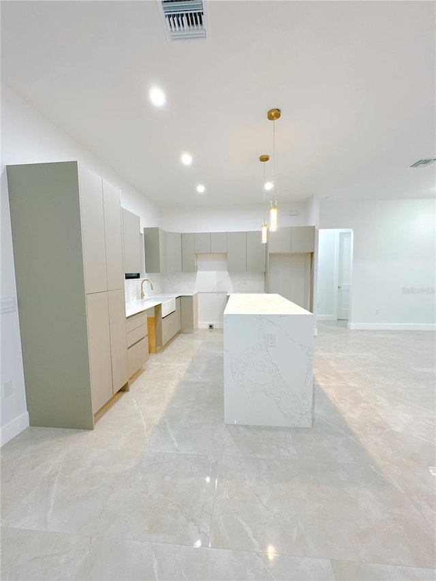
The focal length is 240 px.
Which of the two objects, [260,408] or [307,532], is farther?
[260,408]

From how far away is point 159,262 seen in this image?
469 cm

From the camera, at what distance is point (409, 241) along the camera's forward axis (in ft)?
17.5

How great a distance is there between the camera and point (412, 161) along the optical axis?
339 cm

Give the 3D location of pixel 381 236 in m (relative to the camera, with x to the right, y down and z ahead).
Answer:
(3.73, -1.25, 5.37)

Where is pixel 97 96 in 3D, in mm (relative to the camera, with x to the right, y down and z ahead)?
(-1038, -1666, 2018)

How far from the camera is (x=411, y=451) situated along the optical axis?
180cm

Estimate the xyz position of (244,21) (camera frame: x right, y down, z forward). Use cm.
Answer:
(16, -163, 143)

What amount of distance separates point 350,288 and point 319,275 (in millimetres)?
1235

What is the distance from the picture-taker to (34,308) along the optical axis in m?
2.02

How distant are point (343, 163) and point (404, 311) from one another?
396 centimetres

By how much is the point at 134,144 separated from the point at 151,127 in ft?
1.56

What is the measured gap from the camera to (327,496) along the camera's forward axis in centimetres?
142

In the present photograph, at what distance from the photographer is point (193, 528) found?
49.2 inches

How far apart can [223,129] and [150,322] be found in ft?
9.61

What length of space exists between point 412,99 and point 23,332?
4.01 m

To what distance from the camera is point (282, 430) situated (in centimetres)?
204

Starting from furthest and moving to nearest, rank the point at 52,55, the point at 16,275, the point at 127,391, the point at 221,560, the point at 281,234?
the point at 281,234 > the point at 127,391 > the point at 16,275 > the point at 52,55 > the point at 221,560

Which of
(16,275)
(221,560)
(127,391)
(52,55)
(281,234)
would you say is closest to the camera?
(221,560)

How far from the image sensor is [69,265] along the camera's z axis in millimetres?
1956

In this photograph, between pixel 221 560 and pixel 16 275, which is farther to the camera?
pixel 16 275

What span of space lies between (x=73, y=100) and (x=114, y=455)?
2972mm

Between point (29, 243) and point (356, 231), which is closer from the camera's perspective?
point (29, 243)
